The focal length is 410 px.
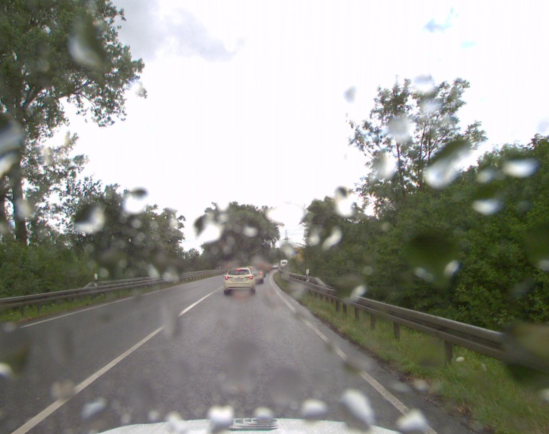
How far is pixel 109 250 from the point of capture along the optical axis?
30.9 m

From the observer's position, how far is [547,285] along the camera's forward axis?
6.82 m

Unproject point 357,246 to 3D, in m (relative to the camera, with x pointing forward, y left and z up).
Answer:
(20.30, -3.93, -1.49)

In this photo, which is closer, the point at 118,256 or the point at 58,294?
the point at 58,294

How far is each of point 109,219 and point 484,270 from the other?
29.4 metres

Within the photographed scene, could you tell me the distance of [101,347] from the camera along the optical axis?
744 cm

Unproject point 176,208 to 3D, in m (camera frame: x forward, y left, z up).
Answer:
(46.17, 11.29, 0.91)

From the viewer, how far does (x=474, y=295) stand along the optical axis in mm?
8432

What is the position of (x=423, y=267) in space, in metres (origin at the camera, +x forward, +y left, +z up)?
(9.91, -3.45, -1.19)

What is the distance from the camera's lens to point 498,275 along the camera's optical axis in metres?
7.53

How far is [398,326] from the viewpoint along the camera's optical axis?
25.6ft

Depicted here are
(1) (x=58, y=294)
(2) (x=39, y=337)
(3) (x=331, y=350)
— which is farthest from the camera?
(1) (x=58, y=294)

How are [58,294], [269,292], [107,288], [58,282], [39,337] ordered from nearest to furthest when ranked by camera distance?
1. [39,337]
2. [58,294]
3. [58,282]
4. [107,288]
5. [269,292]

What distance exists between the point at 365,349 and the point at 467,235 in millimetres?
3593

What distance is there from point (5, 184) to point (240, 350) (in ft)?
87.9

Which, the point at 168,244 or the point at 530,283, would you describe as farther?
the point at 168,244

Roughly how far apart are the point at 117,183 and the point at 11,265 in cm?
2842

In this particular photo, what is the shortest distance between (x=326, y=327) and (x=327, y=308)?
110 inches

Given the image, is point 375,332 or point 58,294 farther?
point 58,294

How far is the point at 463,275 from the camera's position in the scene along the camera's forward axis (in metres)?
8.68

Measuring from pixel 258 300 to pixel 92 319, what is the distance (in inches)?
314

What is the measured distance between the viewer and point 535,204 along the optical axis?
723 cm

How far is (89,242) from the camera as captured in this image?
33.6 m
